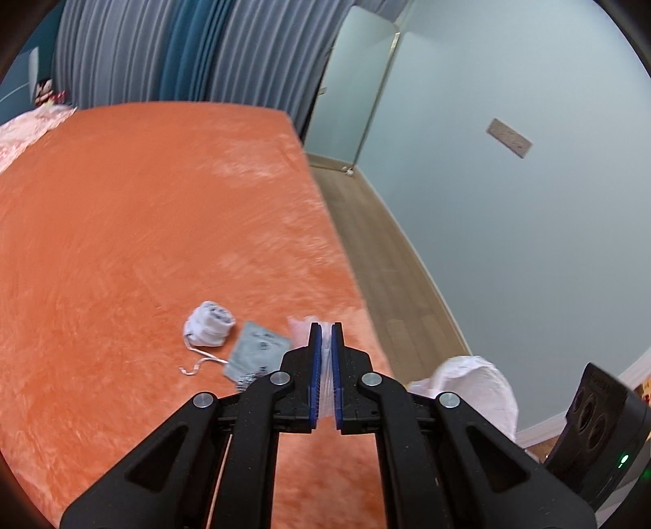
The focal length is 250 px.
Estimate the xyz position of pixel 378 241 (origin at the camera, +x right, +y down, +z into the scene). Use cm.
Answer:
(31.6, -13.9, 149.9)

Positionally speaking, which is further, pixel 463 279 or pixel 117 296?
pixel 463 279

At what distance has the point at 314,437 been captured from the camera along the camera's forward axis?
26.7cm

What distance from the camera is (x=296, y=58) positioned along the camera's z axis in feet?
4.361

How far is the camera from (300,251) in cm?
49.7

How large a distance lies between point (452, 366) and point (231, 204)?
55.4 cm

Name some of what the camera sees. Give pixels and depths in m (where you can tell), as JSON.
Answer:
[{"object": "pink blanket", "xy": [25, 130]}, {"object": "rolled grey sock", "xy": [210, 324], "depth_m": 0.291}, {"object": "wooden floor", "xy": [391, 261], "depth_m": 1.415}, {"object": "grey drawstring pouch", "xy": [256, 348], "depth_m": 0.329}, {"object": "orange bed", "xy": [143, 228], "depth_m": 0.401}]

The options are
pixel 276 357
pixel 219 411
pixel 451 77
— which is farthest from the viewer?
pixel 451 77

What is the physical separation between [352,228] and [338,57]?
4.422 ft

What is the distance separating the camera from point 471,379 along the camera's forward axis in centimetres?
42.1

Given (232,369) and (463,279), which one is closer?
(232,369)

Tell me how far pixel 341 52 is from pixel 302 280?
188.6 cm

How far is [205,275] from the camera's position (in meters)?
0.387

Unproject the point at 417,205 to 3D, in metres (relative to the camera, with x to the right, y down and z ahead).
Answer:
(0.553, -0.357, 1.417)

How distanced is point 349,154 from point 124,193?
1.930m

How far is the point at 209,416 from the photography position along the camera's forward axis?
6.0 cm

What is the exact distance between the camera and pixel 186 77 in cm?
117.1

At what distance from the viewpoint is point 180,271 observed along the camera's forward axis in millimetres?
374
